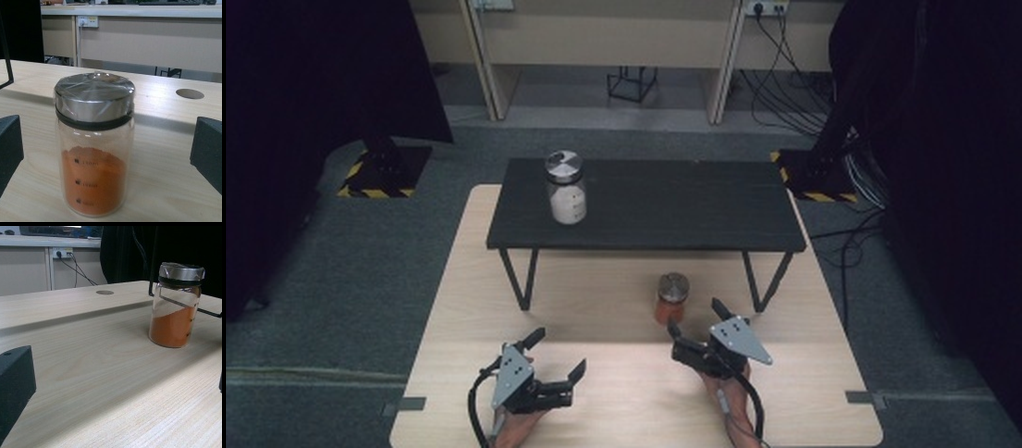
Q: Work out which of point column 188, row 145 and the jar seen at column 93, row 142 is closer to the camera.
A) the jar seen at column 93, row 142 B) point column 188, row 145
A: A
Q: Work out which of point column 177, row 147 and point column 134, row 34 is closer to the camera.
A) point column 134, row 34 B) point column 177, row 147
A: B
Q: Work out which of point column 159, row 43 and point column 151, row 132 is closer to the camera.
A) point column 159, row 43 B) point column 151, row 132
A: B
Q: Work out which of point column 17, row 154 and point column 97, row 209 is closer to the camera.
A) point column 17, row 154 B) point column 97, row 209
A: A
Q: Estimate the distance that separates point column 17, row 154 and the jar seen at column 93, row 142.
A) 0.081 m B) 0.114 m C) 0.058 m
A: C
